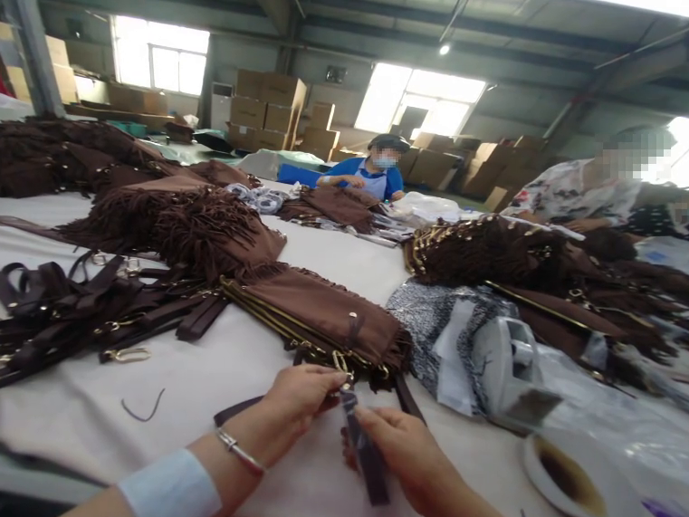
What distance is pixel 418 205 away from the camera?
1.472 meters

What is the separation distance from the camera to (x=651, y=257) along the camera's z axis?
1761 mm

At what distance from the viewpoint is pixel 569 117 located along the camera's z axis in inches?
262.18

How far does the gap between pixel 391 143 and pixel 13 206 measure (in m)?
1.629

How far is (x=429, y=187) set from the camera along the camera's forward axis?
7358mm

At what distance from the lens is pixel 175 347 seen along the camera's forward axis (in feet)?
1.432

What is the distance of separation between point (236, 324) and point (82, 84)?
32.553ft

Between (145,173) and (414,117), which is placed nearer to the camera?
(145,173)

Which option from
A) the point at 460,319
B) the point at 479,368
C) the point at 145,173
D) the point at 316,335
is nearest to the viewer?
the point at 316,335

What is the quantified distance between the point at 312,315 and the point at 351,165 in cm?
155.9

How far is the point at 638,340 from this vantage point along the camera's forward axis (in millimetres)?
802

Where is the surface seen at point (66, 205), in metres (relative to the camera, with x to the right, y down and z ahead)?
(-0.854, -0.215, 0.763)

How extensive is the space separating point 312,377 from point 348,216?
88.0 cm

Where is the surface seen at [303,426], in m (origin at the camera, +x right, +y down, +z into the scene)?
(-0.047, 0.245, 0.320)

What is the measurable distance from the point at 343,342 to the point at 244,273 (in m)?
0.277

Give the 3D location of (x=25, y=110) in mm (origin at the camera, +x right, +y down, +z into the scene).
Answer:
(-1622, -1003, 1202)

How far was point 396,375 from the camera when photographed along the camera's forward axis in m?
0.488

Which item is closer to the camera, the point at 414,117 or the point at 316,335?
the point at 316,335

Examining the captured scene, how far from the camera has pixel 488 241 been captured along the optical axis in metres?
0.817

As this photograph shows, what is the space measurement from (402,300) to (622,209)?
5.876ft

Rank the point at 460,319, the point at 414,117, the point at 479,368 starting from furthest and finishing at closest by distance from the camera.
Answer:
1. the point at 414,117
2. the point at 460,319
3. the point at 479,368

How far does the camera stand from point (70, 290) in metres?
0.442
